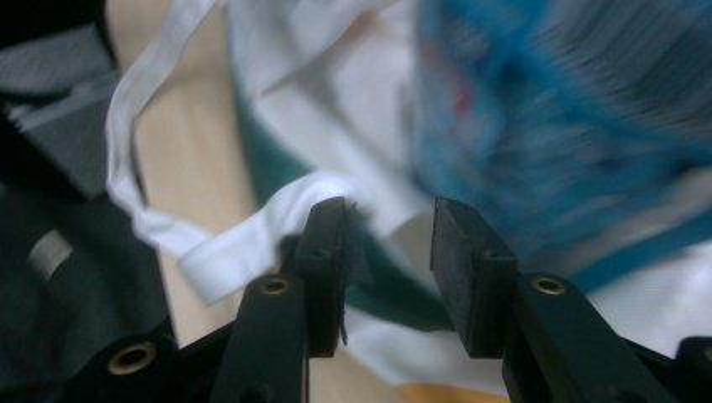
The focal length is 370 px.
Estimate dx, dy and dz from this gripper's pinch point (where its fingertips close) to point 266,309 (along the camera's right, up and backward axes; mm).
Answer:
(-24, -12, 50)

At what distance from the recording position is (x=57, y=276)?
303mm

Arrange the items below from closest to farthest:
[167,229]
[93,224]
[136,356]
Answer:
[136,356]
[167,229]
[93,224]

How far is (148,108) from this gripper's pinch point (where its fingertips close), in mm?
276

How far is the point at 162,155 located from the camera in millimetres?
283

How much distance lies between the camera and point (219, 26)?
0.328 m

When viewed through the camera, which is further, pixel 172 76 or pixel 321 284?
pixel 172 76

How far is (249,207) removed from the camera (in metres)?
0.255

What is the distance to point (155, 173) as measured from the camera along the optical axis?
27.6cm

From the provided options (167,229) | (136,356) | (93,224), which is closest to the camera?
(136,356)

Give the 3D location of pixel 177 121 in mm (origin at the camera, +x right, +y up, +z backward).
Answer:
(-145, 64, -295)

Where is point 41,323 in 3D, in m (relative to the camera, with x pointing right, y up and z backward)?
(-0.241, -0.094, -0.278)

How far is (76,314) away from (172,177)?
0.462 feet

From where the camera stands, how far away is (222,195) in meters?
0.263

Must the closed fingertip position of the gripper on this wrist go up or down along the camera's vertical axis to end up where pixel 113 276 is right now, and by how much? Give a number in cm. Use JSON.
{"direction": "down", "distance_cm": 5.9}

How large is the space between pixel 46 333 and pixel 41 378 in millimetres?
34

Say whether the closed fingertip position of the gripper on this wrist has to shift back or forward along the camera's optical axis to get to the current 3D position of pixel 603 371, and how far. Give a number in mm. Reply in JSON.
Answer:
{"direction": "back", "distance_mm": 63}

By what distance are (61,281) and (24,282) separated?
0.075 ft

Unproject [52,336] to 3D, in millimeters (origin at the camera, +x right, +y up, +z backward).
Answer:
(-231, -104, -277)

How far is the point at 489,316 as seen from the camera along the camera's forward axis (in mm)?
75

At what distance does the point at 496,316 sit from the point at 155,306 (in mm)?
317

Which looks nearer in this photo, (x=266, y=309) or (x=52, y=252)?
(x=266, y=309)

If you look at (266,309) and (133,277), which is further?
(133,277)

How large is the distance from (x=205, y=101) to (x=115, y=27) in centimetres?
14.8

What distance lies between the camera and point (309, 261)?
0.073 m

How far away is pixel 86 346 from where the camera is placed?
282 millimetres

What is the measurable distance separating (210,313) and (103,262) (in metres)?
0.167
